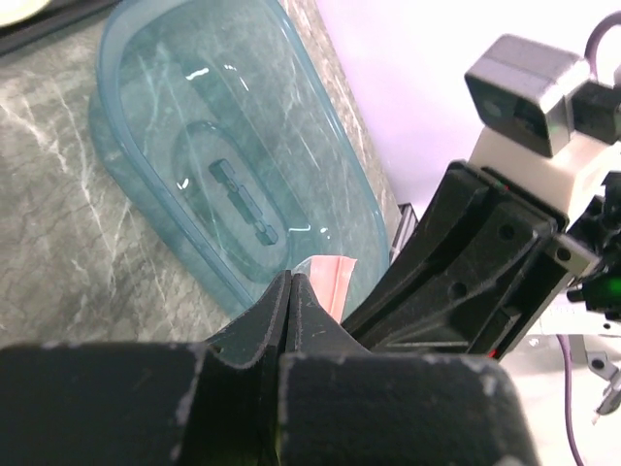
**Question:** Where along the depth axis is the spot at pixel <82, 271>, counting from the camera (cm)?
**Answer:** About 25.2 cm.

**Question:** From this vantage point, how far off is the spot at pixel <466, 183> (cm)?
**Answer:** About 17.7 cm.

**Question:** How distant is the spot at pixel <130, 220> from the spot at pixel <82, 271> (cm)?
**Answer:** About 5.1 cm.

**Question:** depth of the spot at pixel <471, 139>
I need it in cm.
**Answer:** About 70.0 cm.

